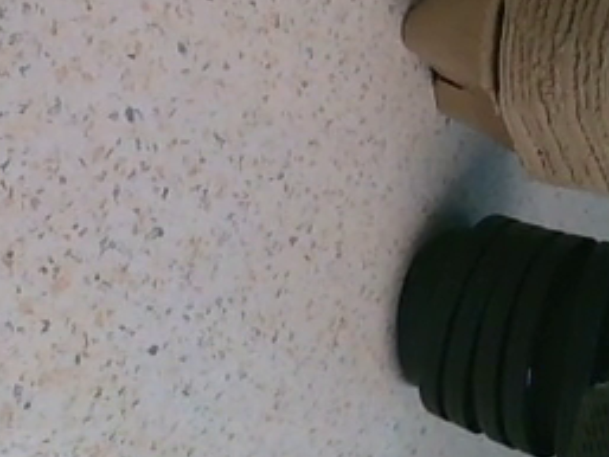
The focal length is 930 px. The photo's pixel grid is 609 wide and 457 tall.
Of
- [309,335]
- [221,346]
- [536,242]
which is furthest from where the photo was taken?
[536,242]

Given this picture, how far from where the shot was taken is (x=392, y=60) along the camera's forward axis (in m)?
0.36

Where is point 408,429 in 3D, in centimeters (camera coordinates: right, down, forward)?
(4.4, 8.7, 43.8)

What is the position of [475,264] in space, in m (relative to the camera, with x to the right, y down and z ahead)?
(0.065, 0.013, 0.387)

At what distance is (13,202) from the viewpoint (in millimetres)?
222

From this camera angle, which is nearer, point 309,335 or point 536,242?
point 309,335

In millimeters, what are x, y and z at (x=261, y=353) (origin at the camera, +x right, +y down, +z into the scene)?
(-16, 42, 329)

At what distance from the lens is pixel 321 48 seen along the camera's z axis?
0.32 meters

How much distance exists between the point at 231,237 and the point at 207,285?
1.7 cm

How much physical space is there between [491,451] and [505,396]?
0.529ft

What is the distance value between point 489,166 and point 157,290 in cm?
22.0

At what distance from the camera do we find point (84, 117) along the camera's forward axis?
9.23 inches

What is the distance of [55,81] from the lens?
0.732 ft

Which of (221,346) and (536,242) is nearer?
(221,346)

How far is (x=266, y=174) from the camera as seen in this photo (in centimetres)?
30.6

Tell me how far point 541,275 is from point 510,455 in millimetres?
203

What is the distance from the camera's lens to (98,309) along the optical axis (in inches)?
10.09

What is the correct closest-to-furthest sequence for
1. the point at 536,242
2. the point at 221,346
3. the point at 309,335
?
the point at 221,346, the point at 309,335, the point at 536,242

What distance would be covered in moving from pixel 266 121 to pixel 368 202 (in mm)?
77

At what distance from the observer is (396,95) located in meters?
0.36

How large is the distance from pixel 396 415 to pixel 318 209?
0.13m

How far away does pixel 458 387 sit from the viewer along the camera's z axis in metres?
0.38
